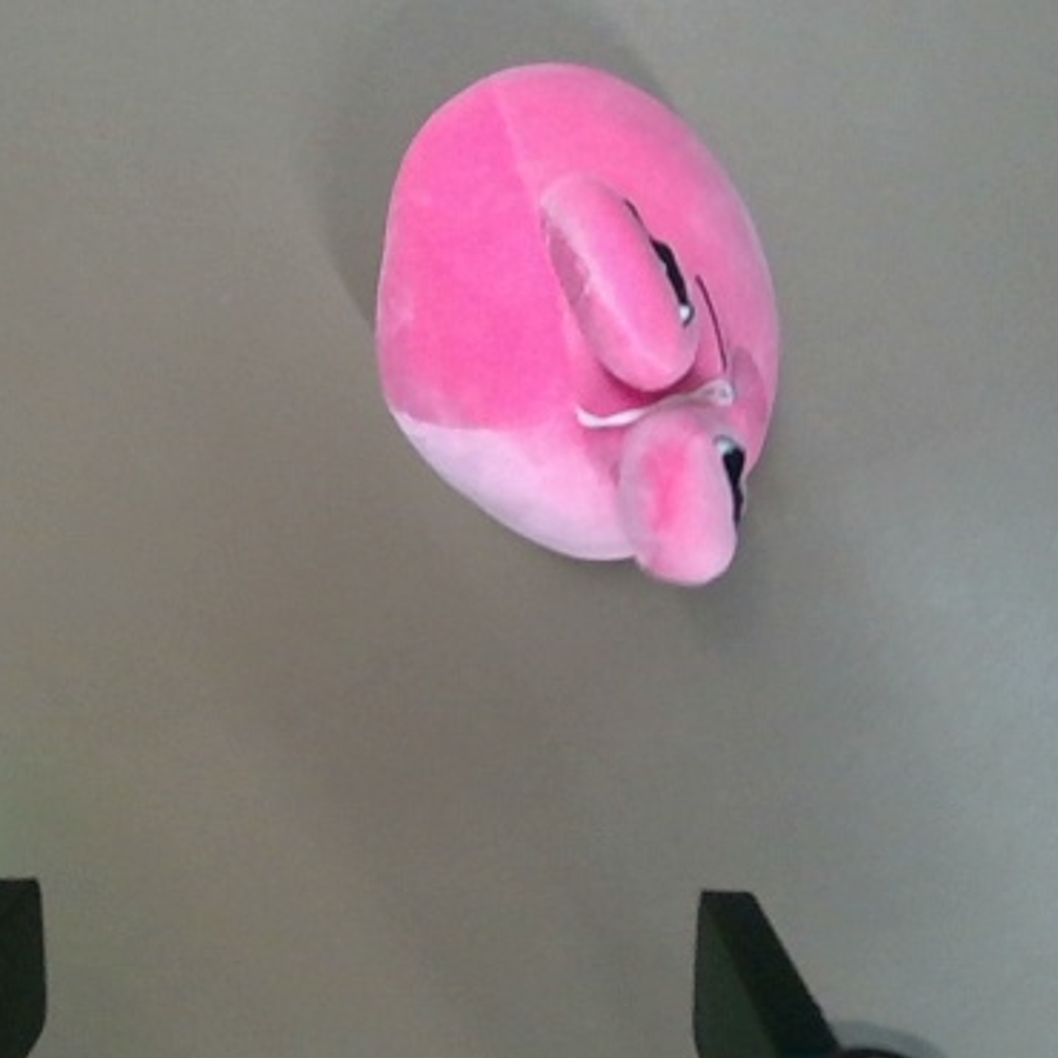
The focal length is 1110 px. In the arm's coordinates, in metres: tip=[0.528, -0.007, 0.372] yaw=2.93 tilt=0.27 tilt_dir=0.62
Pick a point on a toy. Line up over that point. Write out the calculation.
Toy: at (576, 313)
Going straight down, the gripper lands at: (536, 516)
Gap right in the picture ≈ 0.018 m
Gap up in the picture ≈ 0.079 m
Picture right, in the arm's axes = (cos(yaw), sin(yaw)) = (cos(2.93), sin(2.93)) = (-0.978, 0.210)
Picture up, in the arm's axes = (-sin(yaw), cos(yaw)) = (-0.210, -0.978)
Move = gap right × picture right + gap up × picture up = 0.018 × (-0.978, 0.210) + 0.079 × (-0.210, -0.978) = (-0.034, -0.073) m
New position = tip + move = (0.528, -0.007) + (-0.034, -0.073) = (0.494, -0.080) m
Length of the move = √((-0.034)² + (-0.073)²) = 0.081 m
Lined up already (within 0.02 m)? 0.081 ≥ 0.02, so no
